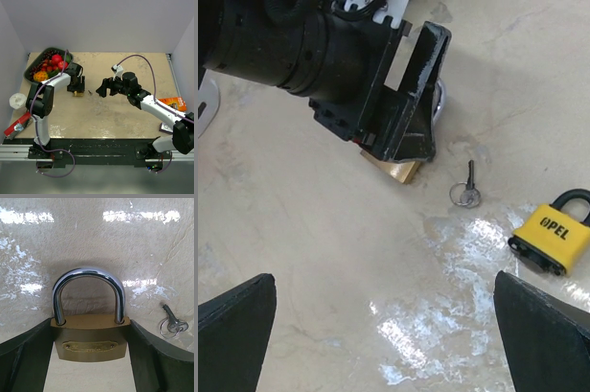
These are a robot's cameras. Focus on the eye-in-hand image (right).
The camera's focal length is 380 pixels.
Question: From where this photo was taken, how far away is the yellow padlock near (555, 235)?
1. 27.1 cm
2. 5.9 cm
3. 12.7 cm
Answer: 1.

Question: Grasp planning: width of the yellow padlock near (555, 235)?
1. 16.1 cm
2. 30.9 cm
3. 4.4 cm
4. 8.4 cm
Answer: 3.

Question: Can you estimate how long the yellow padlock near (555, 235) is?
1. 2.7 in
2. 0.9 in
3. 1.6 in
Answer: 1.

